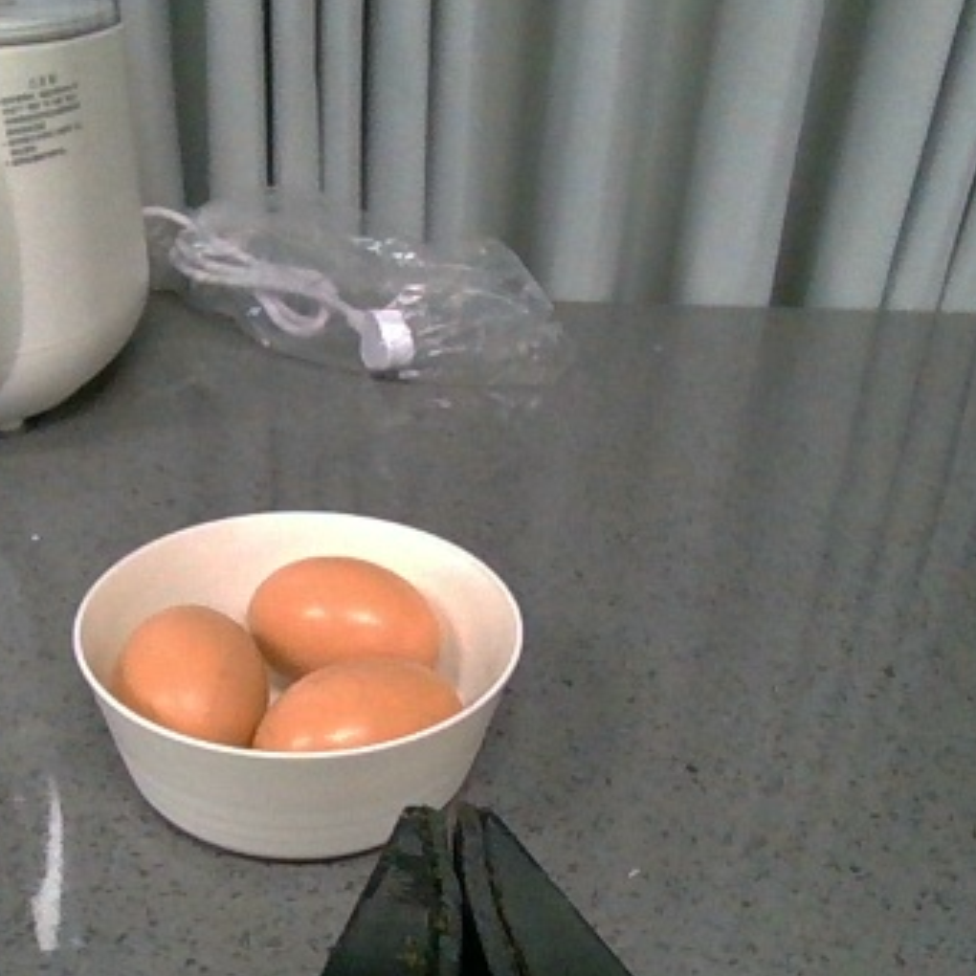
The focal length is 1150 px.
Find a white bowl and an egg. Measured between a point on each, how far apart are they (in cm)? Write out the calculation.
White bowl: at (328, 805), depth ≈ 27.1 cm
Egg: at (188, 670), depth ≈ 29.4 cm
Difference in the image plane ≈ 4.7 cm
Depth difference = 29.4 - 27.1 = 2.3 cm
Total distance = √(difference in the image plane² + depth difference²) = √(4.7² + 2.3²) = 5.2 cm
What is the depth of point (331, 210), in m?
0.663
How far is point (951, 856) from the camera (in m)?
0.297
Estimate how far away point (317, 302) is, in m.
0.612
